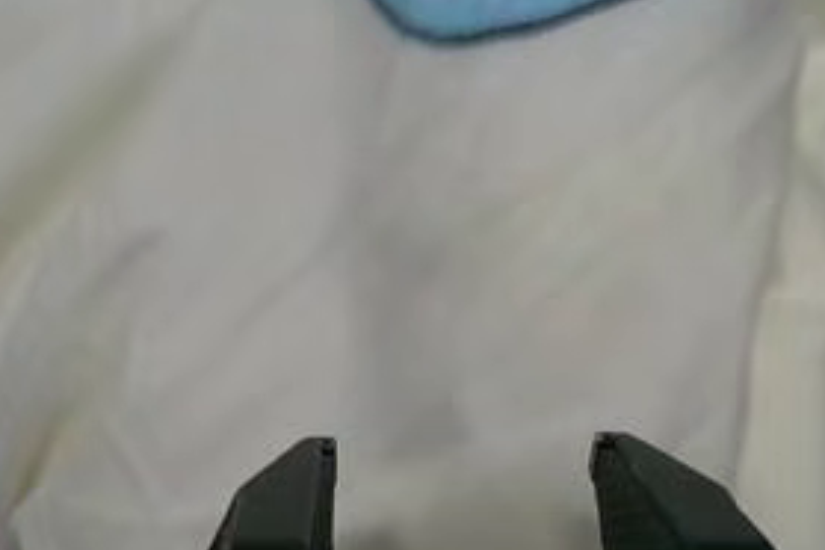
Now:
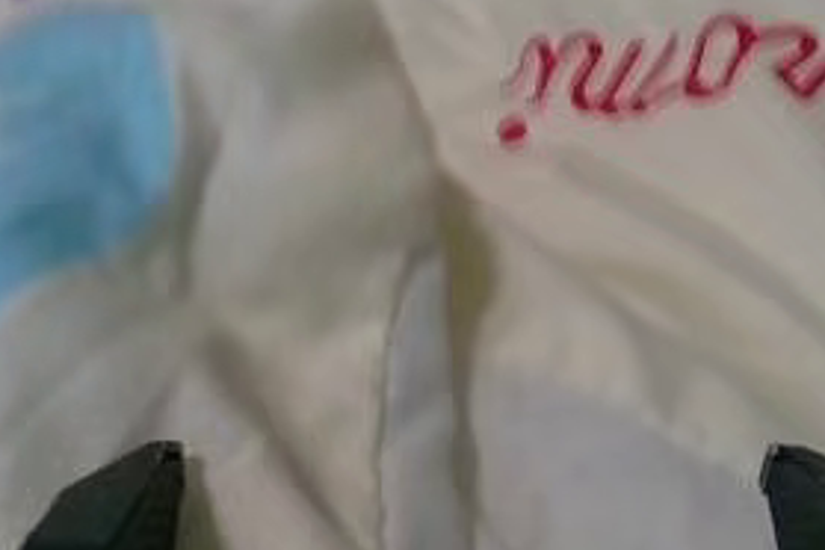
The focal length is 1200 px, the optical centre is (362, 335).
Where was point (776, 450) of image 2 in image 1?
on the gripper
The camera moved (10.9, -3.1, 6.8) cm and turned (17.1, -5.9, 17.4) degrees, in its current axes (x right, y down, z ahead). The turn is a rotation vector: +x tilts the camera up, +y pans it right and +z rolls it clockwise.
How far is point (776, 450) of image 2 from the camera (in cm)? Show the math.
Match in image 1: it moves with the camera, so can't triangulate
Estimated depth ≈ 11.2 cm
